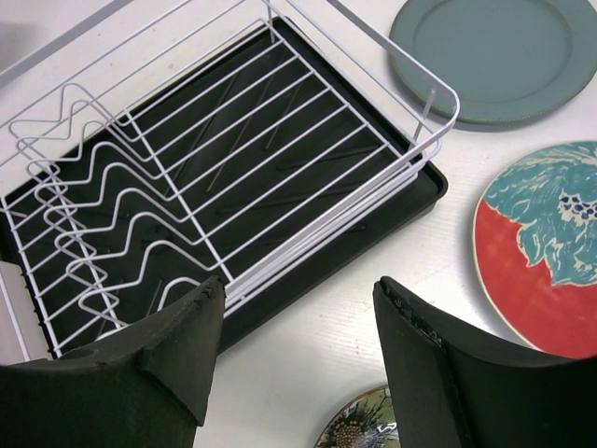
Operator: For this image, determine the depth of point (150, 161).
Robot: 391 mm
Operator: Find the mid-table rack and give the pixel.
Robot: (215, 159)
